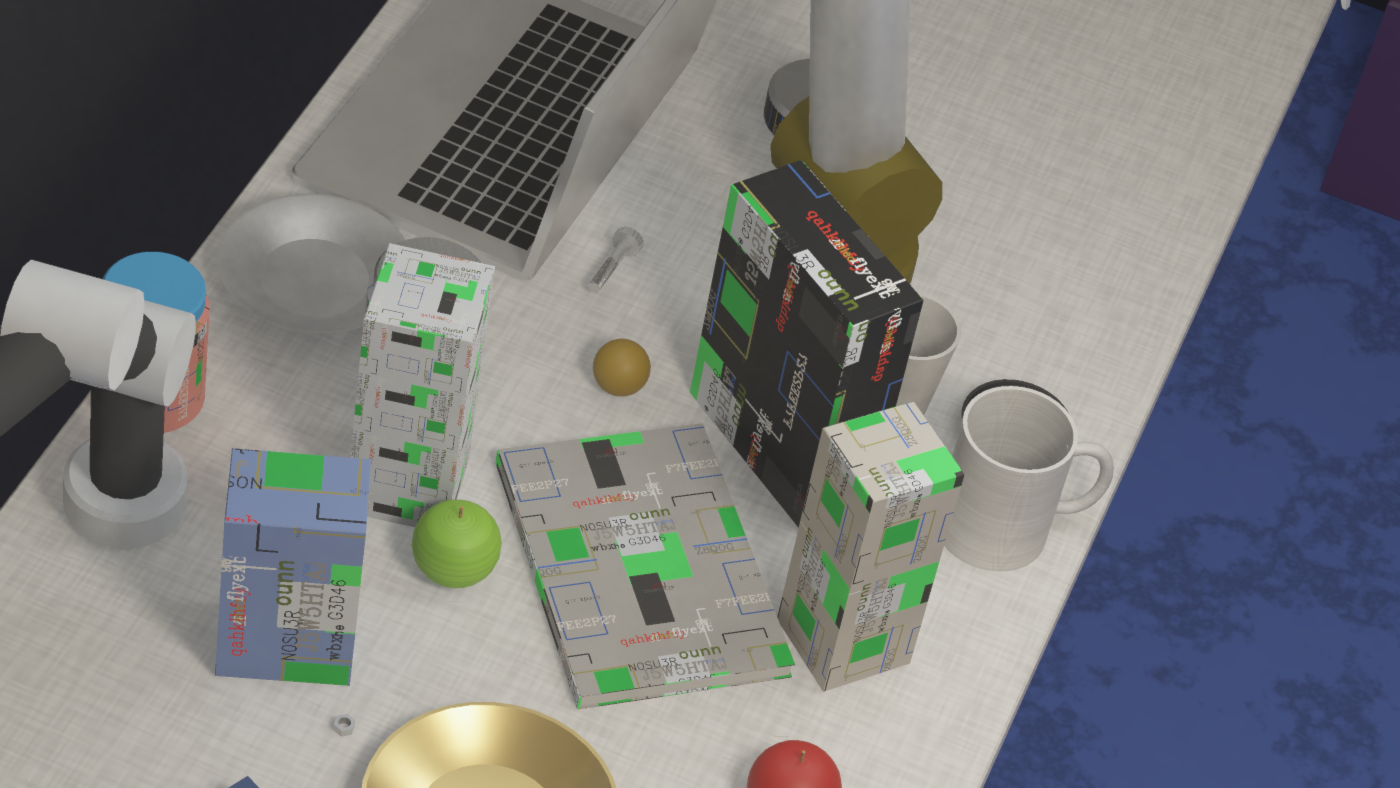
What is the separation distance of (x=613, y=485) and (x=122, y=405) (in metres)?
0.370

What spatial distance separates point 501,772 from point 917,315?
1.384ft

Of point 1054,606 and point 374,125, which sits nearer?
point 1054,606

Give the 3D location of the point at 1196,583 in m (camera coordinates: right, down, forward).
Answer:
(0.536, 0.205, 3.861)

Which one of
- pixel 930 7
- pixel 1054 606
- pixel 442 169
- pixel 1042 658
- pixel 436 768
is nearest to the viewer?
pixel 436 768

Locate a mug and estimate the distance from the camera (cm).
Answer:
(1015, 477), 250.3 cm

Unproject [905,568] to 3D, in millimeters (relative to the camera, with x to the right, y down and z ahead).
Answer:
(139, 118, 2411)

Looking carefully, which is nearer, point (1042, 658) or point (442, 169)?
point (442, 169)

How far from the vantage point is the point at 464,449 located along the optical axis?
2.518m

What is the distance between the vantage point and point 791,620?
2.496 m

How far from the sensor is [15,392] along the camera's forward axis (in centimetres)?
218.4

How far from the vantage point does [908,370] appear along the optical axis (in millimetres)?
2603

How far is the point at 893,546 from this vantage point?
2384 millimetres

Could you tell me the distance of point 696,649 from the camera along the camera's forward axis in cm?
247.1

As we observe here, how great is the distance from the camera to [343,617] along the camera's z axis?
93.39 inches

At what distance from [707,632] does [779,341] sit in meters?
0.211

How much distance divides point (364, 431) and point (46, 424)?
2.932 ft

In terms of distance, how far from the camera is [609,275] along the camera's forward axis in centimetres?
270.9
